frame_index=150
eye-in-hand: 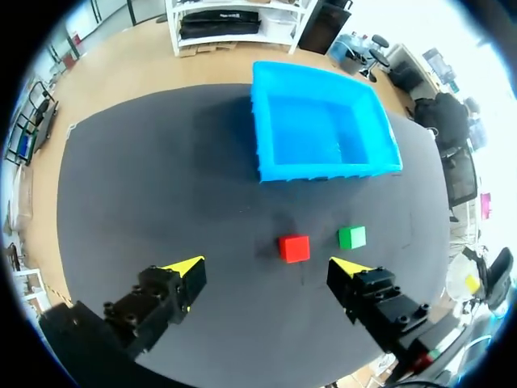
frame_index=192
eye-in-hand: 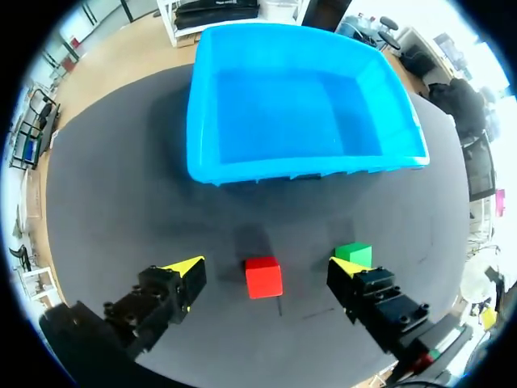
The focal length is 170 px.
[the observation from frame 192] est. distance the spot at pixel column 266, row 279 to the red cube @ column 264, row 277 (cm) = 0.2
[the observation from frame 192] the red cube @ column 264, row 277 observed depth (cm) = 13.2
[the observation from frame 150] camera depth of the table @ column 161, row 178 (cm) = 20.5
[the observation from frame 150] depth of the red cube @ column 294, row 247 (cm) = 19.6
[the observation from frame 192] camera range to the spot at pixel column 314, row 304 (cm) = 16.1
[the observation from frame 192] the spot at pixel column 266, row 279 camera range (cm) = 13.2
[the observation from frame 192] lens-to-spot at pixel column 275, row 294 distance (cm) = 13.2
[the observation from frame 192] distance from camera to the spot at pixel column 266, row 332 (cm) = 15.2
